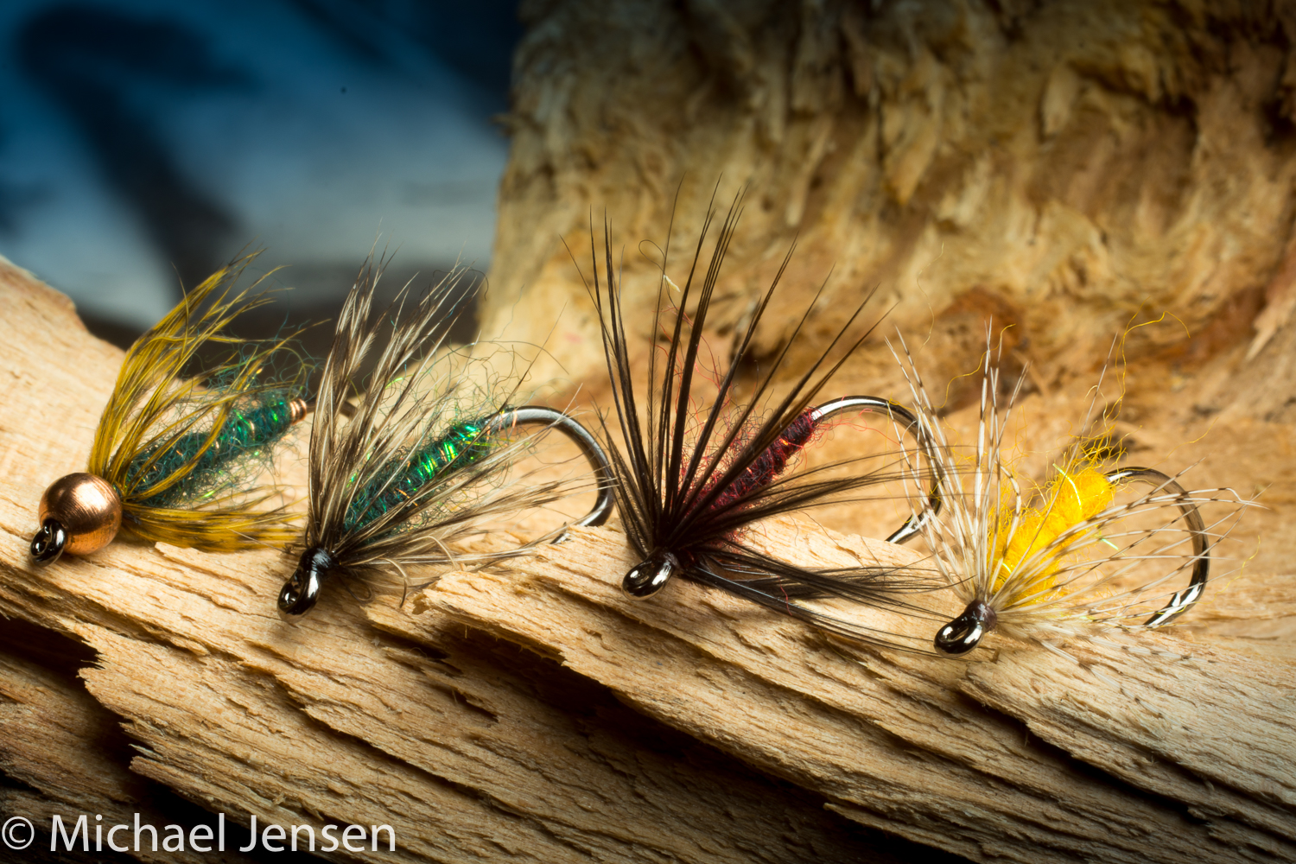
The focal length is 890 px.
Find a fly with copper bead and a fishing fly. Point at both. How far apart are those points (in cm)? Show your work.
Fly with copper bead: at (184, 435), depth ≈ 3.7 cm
Fishing fly: at (733, 454), depth ≈ 3.5 cm
Difference in the image plane ≈ 2.3 cm
Depth difference = 3.7 - 3.5 = 0.2 cm
Straight-line distance = √(difference in the image plane² + depth difference²) = √(2.3² + 0.2²) = 2.3 cm
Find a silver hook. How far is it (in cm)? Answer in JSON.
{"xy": [1194, 530], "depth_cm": 3.8}
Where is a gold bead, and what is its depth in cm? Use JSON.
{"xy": [83, 511], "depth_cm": 3.3}
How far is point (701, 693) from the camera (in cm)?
3.1
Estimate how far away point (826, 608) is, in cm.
3.3
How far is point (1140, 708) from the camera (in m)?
0.032
